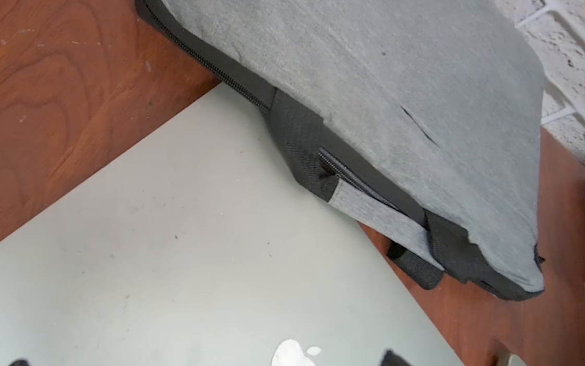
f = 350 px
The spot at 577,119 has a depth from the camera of 0.533 metres.
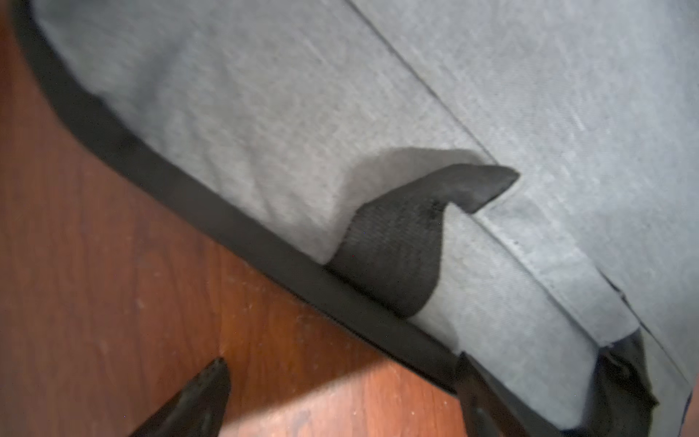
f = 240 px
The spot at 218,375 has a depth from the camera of 0.083 metres.
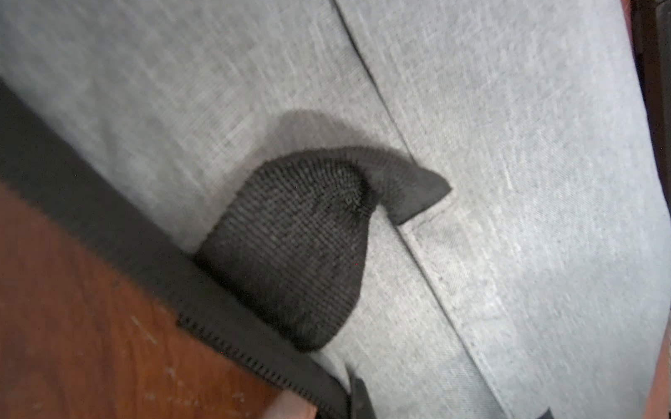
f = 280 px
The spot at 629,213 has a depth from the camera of 0.161 metres.
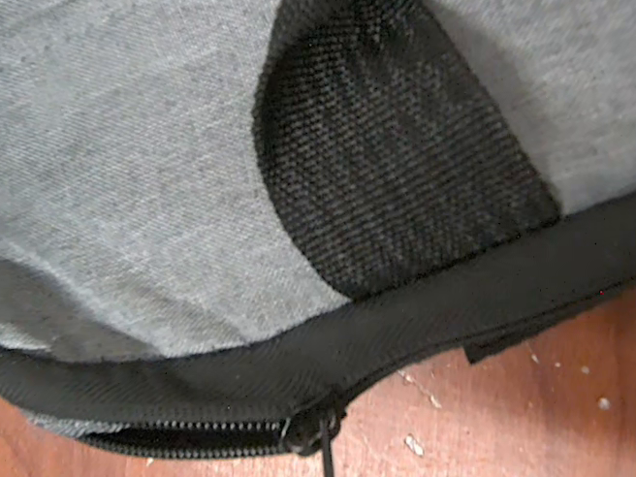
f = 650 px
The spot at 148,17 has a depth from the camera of 0.137 metres.
